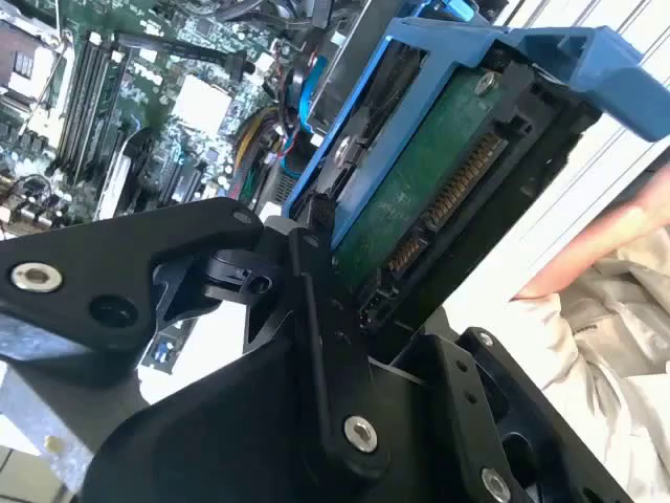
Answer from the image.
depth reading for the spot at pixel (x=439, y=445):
8 centimetres
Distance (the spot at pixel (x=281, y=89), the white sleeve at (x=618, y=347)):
60 centimetres
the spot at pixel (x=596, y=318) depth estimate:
65 centimetres
